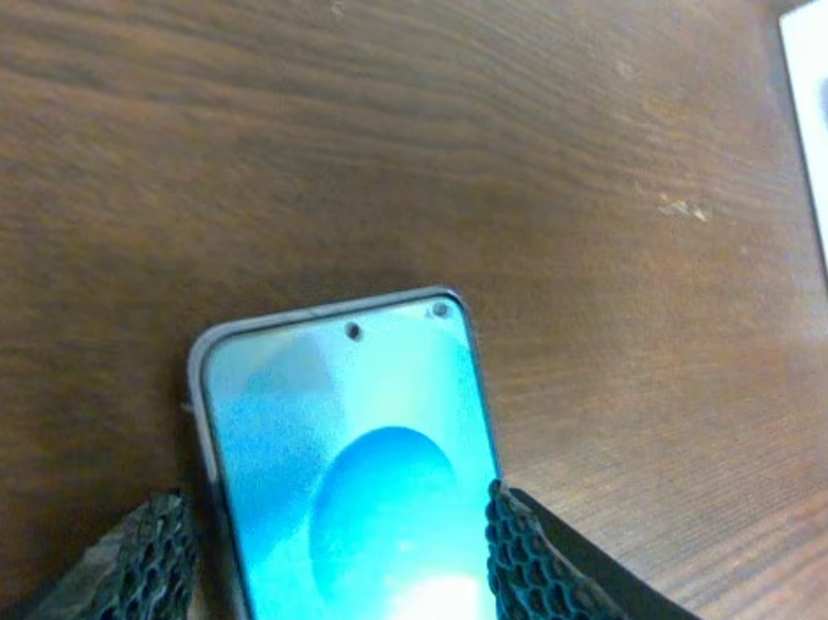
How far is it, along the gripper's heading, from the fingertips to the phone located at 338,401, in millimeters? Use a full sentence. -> The fingertips would draw even with the phone located at 338,401 after a forward move of 21 millimeters.
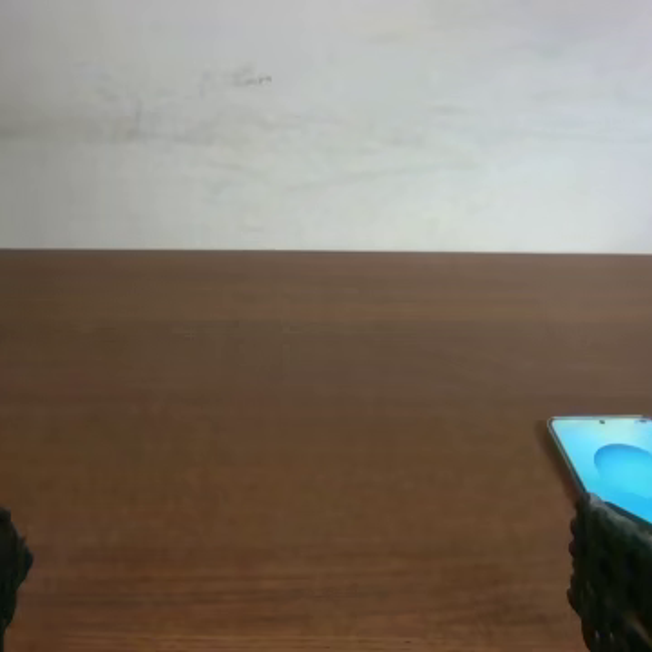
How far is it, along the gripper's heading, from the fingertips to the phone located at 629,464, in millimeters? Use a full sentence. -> The fingertips would draw even with the phone located at 629,464 after a forward move of 199 millimeters.
